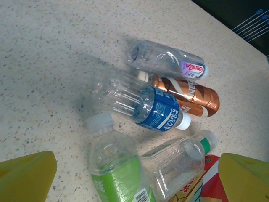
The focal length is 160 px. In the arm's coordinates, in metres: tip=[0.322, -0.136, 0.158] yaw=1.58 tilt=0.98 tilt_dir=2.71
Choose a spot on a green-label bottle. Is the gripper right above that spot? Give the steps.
Green-label bottle: at (115, 164)
Spot straight below the gripper: (76, 162)
Offset right in the image ~ 0.029 m
Offset up in the image ~ -0.001 m
Image right, in the arm's axes = (cos(yaw), sin(yaw)) = (cos(1.58), sin(1.58)) = (-0.009, 1.000)
Image up, in the arm's axes = (-sin(yaw), cos(yaw)) = (-1.000, -0.009)
Move = offset right * image right + offset up * image up = 0.029 * (-0.009, 1.000) + (-0.001) * (-1.000, -0.009) = (0.001, 0.029) m
New position = tip + move = (0.322, -0.136) + (0.001, 0.029) = (0.323, -0.107) m
Distance to move = sqrt(0.001**2 + 0.029**2) = 0.029 m
Lined up (within 0.02 m)? 0.029 >= 0.02, so no
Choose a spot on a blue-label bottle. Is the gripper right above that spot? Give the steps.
Blue-label bottle: at (155, 109)
Spot straight below the gripper: (76, 162)
Offset right in the image ~ 0.080 m
Offset up in the image ~ 0.068 m
Image right, in the arm's axes = (cos(yaw), sin(yaw)) = (cos(1.58), sin(1.58)) = (-0.009, 1.000)
Image up, in the arm's axes = (-sin(yaw), cos(yaw)) = (-1.000, -0.009)
Move = offset right * image right + offset up * image up = 0.080 * (-0.009, 1.000) + 0.068 * (-1.000, -0.009) = (-0.069, 0.079) m
New position = tip + move = (0.322, -0.136) + (-0.069, 0.079) = (0.253, -0.057) m
Distance to move = sqrt((-0.069)**2 + 0.079**2) = 0.105 m
Lined up (within 0.02 m)? 0.105 >= 0.02, so no
